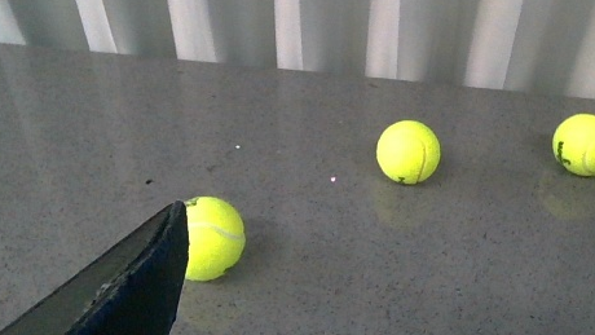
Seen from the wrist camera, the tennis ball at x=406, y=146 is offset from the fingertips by 5.2 cm right.
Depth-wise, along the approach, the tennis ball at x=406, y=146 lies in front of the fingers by 36.2 cm.
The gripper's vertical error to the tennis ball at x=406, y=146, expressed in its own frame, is 22.0 cm down.
